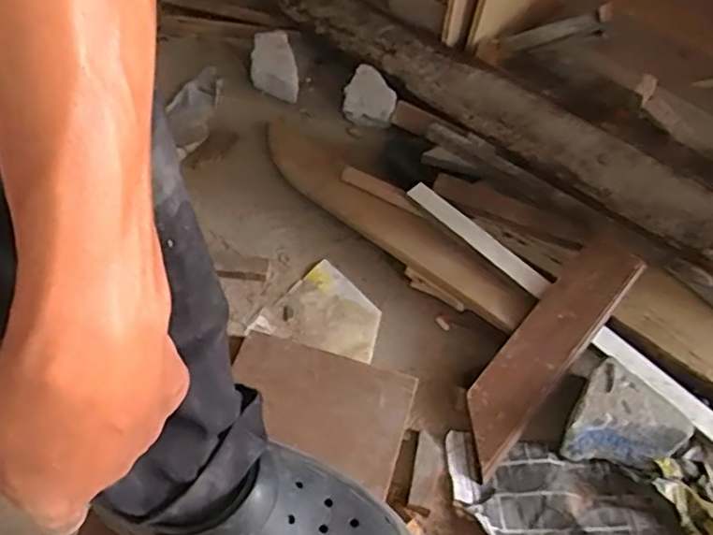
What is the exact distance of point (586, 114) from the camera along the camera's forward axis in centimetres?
109.5

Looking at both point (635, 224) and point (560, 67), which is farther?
point (560, 67)

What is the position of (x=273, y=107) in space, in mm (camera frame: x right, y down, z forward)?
(-154, -298, 1213)

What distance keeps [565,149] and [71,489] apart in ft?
3.17

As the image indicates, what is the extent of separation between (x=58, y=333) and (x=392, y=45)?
1.09 metres

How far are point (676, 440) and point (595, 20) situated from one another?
0.74 m

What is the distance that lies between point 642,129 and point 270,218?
629 mm

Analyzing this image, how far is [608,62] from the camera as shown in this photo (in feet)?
4.04

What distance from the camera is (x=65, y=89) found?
0.19 m

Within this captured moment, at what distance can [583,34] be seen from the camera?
124.1 cm

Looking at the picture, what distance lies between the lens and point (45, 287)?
196mm

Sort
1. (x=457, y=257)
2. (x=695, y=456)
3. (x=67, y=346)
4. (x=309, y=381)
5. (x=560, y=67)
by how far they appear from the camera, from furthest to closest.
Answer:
(x=560, y=67) > (x=457, y=257) > (x=695, y=456) > (x=309, y=381) > (x=67, y=346)

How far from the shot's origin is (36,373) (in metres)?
0.20

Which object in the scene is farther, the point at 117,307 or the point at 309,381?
the point at 309,381

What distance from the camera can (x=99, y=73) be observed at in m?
0.19

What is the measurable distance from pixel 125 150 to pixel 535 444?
2.521 feet

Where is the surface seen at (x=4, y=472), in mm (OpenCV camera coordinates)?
(-124, 72, 230)

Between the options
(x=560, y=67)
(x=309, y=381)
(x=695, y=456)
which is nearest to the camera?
(x=309, y=381)

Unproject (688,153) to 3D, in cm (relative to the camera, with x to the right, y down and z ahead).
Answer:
(53.7, -18.4, 105.8)

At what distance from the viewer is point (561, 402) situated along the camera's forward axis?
2.955ft

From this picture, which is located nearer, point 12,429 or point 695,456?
point 12,429

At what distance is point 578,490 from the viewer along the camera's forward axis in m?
0.82

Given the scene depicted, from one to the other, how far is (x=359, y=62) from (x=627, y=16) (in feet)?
1.91
